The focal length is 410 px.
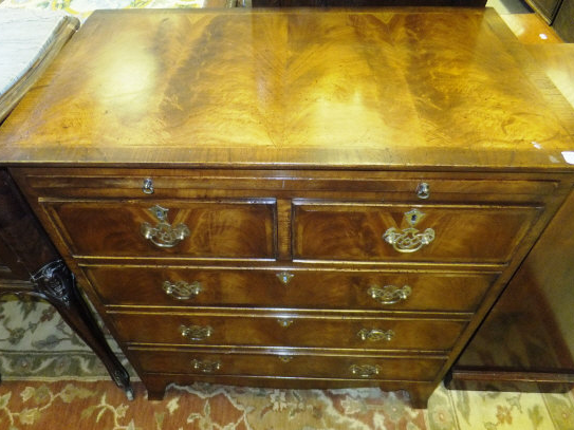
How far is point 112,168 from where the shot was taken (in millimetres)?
668

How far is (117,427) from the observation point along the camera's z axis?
1.30 m

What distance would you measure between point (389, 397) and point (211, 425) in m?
0.59

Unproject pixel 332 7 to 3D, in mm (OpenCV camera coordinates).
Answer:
(110, -501, 1005)

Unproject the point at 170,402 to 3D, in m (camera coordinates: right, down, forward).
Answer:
(-0.39, 0.62, 1.37)

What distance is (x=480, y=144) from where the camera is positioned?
0.67 metres

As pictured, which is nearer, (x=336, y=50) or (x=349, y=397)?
(x=336, y=50)

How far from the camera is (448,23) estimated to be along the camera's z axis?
3.11 ft

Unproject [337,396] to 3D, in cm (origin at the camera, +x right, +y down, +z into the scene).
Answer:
(17, 61, 139)

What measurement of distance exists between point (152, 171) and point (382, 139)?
1.24ft

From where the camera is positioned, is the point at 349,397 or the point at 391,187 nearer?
the point at 391,187

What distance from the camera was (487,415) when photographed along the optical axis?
135cm

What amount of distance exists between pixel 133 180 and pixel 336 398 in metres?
1.05

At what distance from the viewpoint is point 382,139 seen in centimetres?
68

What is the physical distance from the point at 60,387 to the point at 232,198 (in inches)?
44.7

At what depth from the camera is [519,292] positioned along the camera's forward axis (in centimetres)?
107

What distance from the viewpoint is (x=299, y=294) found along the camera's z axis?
3.06 ft

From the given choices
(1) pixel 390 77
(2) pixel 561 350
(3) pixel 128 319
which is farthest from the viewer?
(2) pixel 561 350

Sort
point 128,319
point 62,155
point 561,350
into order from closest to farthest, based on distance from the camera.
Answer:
point 62,155
point 128,319
point 561,350

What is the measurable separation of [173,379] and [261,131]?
3.04 feet

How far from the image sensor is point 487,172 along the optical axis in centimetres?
67

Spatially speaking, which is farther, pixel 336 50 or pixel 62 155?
pixel 336 50

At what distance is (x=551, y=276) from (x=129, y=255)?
984 mm
